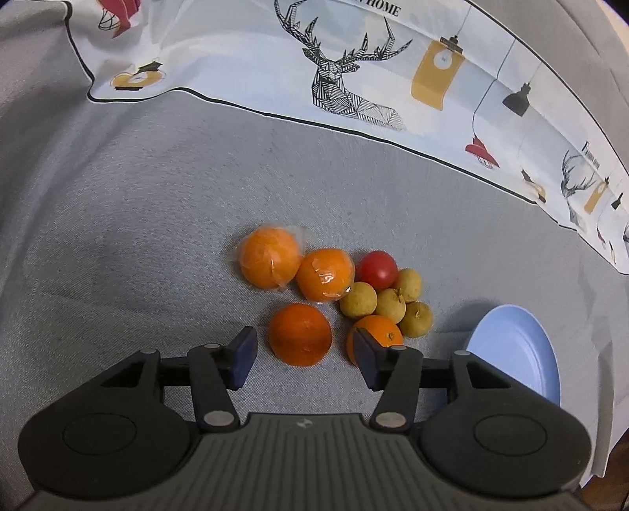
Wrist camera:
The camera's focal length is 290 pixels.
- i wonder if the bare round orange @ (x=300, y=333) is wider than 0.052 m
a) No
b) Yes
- a)
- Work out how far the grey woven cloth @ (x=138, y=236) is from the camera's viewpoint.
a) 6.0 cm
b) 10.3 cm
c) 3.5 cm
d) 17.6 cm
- d)
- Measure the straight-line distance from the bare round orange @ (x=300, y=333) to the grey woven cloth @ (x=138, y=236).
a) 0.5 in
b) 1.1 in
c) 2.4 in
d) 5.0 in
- d)
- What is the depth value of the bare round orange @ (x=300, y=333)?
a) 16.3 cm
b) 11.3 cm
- a)
